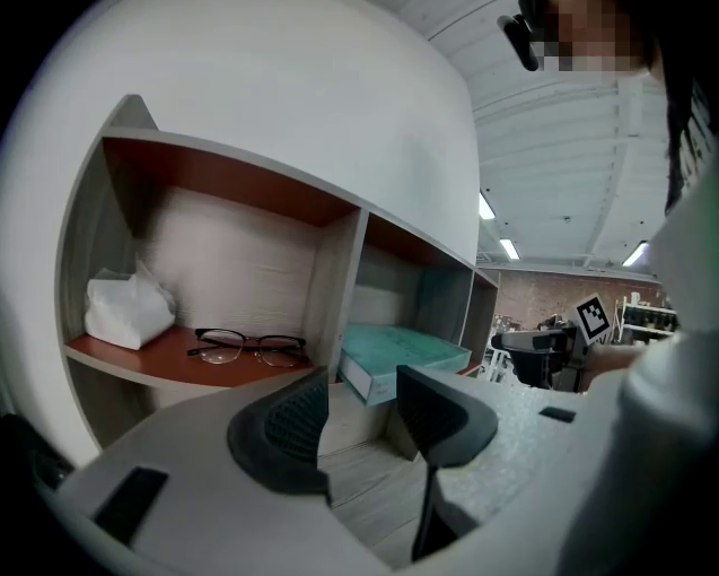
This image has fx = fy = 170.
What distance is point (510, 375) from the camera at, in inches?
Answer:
83.2in
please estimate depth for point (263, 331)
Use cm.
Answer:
24.9cm
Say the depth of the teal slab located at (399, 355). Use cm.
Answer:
21.9cm
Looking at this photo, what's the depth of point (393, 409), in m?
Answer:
0.456m
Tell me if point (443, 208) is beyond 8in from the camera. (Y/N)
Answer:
Y
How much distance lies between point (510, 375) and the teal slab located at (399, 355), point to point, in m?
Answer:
3.424m
